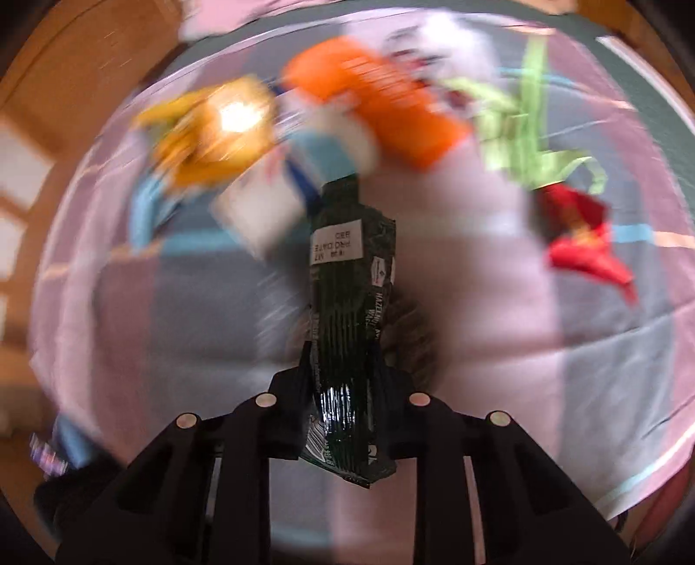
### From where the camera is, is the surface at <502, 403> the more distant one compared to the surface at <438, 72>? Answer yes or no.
No

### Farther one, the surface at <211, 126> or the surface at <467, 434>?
The surface at <211, 126>

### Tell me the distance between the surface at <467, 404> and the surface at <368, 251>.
Around 9.7 cm

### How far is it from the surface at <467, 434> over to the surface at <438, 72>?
Around 21.9 cm

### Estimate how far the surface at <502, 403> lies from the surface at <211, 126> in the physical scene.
Around 24.7 cm

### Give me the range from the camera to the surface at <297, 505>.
Around 12.0 cm

